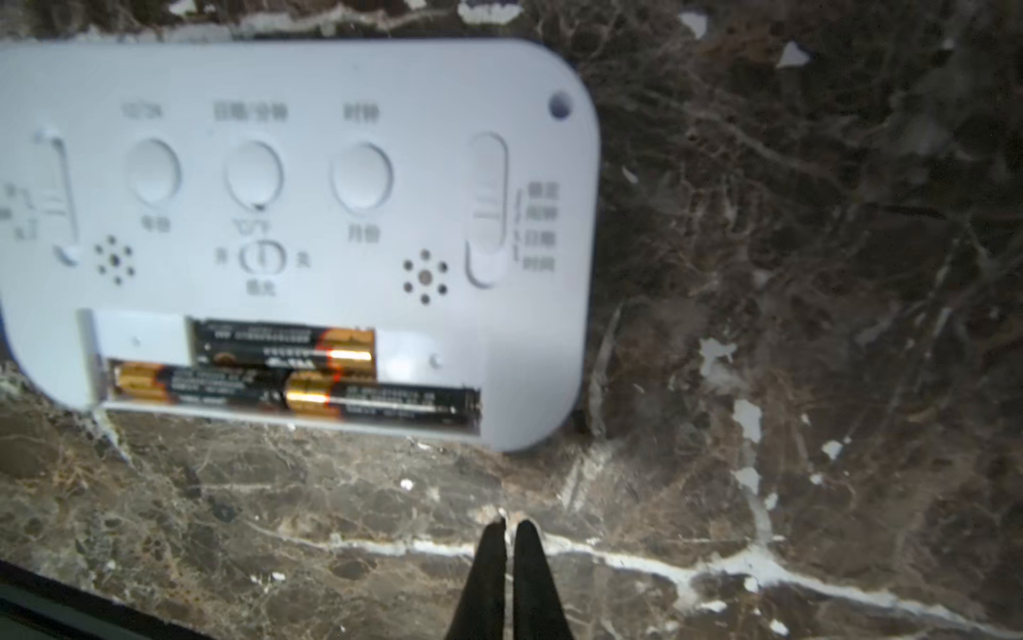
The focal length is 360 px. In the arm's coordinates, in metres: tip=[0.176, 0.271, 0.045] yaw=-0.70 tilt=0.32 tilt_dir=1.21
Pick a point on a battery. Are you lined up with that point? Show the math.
Battery: pixel (229, 343)
Where the gripper would land: (519, 464)
Offset right in the picture: about -0.064 m
Offset up in the picture: about 0.049 m
Picture right, in the arm's axes = (cos(yaw), sin(yaw)) = (cos(-0.70), sin(-0.70)) = (0.765, -0.644)
Picture up, in the arm's axes = (-sin(yaw), cos(yaw)) = (0.644, 0.765)
Move = offset right * picture right + offset up * picture up = -0.064 * (0.765, -0.644) + 0.049 * (0.644, 0.765) = (-0.017, 0.079) m
Target = tip + move = (0.176, 0.271) + (-0.017, 0.079) = (0.159, 0.350) m
Distance to move = sqrt((-0.017)^2 + 0.079^2) = 0.081 m
Lined up (within 0.02 m)? 0.081 >= 0.02, so no
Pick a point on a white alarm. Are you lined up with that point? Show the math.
White alarm: pixel (296, 228)
Where the gripper would land: (519, 464)
Offset right in the picture: about -0.043 m
Offset up in the picture: about 0.073 m
Picture right, in the arm's axes = (cos(yaw), sin(yaw)) = (cos(-0.70), sin(-0.70)) = (0.765, -0.644)
Picture up, in the arm's axes = (-sin(yaw), cos(yaw)) = (0.644, 0.765)
Move = offset right * picture right + offset up * picture up = -0.043 * (0.765, -0.644) + 0.073 * (0.644, 0.765) = (0.014, 0.084) m
Target = tip + move = (0.176, 0.271) + (0.014, 0.084) = (0.190, 0.355) m
Distance to move = sqrt(0.014^2 + 0.084^2) = 0.085 m
Lined up (within 0.02 m)? 0.085 >= 0.02, so no
